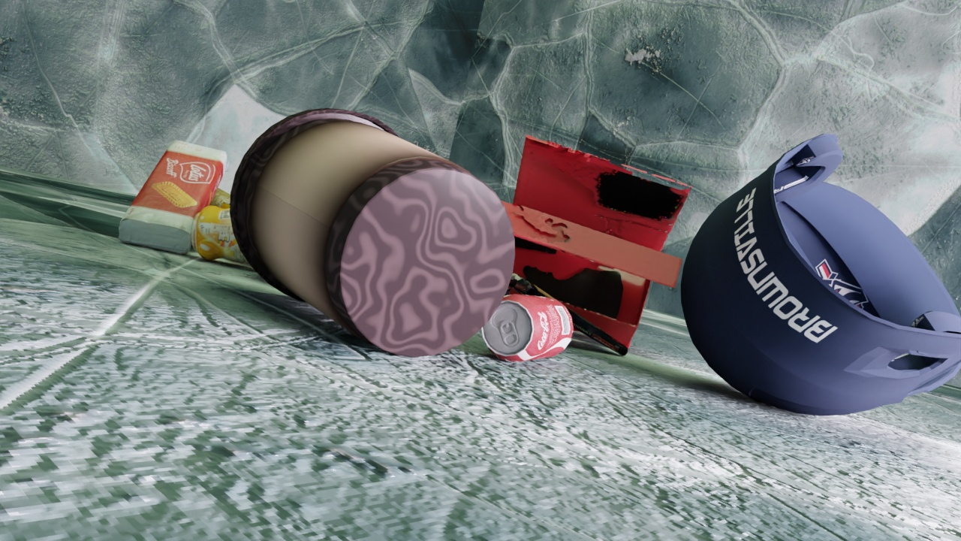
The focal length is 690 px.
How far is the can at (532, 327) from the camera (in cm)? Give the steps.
Opposite edges: (481, 328), (573, 328)
Physical size ≈ 7.6 cm
Size in pixels = 573 - 481 = 92 px
Depth = focal length * physical size / size in pixels = 690 * 7.6 / 92 = 57.0 cm
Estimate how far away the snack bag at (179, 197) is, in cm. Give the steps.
Opposite edges: (196, 144), (151, 248)
Physical size ≈ 14.0 cm
Size in pixels = sqrt((196 - 151)^2 + (248 - 144)^2) = 113 px
Depth = focal length * physical size / size in pixels = 690 * 14.0 / 113 = 85.5 cm
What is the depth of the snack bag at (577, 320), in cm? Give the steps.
Opposite edges: (509, 283), (628, 348)
Physical size ≈ 15.2 cm
Size in pixels = sqrt((628 - 509)^2 + (348 - 283)^2) = 136 px
Depth = focal length * physical size / size in pixels = 690 * 15.2 / 136 = 77.1 cm
